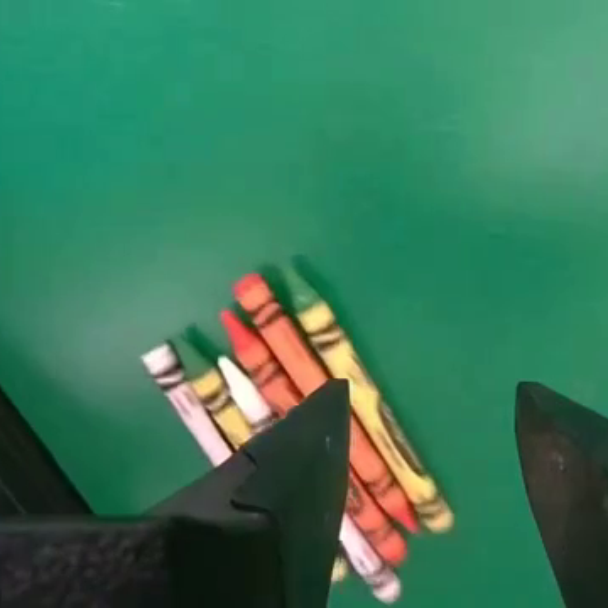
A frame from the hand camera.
1. How far does the orange crayon at [306, 372] sit from the gripper fingertips? Use a full sentence.
Right now, the orange crayon at [306, 372] is 5.1 centimetres from the gripper tips.
2. What's the camera depth reading for the yellow-green crayon at [330, 340]? Use a full sentence.
The distance between the lens and the yellow-green crayon at [330, 340] is 14.8 centimetres.
3. How far to the side of the end effector does the yellow-green crayon at [330, 340] lie? Use a full sentence.
The sideways correction needed to align the end effector with the yellow-green crayon at [330, 340] is 2.5 centimetres to the left.
